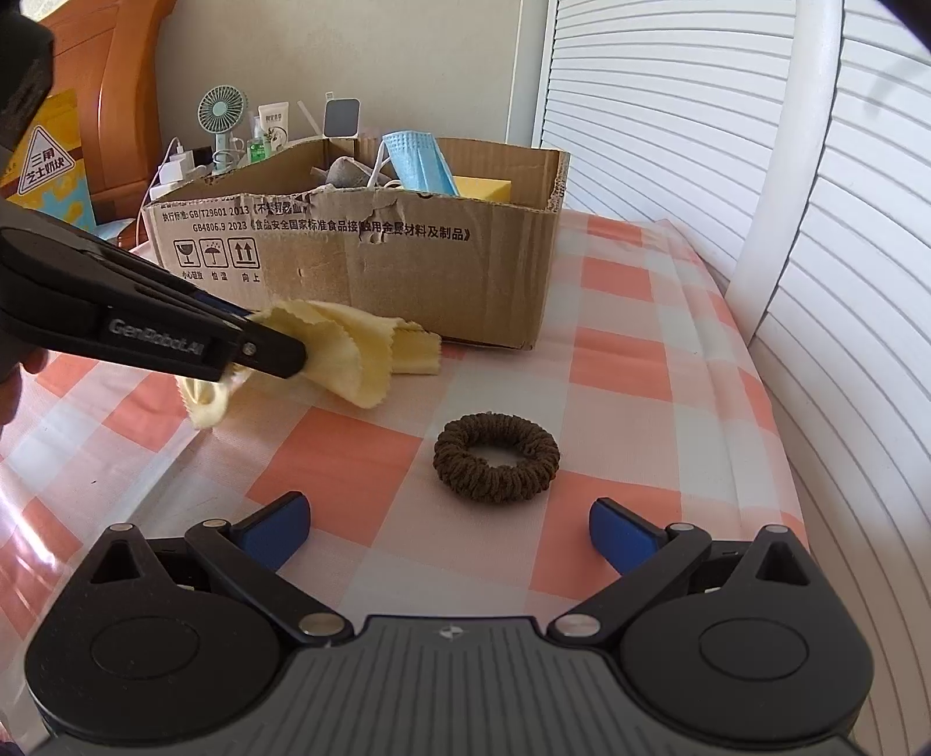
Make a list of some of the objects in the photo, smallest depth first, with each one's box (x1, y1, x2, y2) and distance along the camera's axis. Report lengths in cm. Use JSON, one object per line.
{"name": "brown hair tie", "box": [433, 412, 560, 504], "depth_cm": 15.2}
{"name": "blue face mask", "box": [372, 131, 459, 196], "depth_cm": 19.5}
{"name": "cardboard box", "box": [144, 139, 568, 349], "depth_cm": 20.4}
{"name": "yellow sponge", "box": [453, 176, 511, 204], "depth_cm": 29.1}
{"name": "white tube", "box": [258, 102, 289, 155], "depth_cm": 58.2}
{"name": "white power adapter", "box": [149, 142, 196, 201], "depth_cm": 62.7}
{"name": "green bottle", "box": [247, 116, 268, 165], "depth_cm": 66.0}

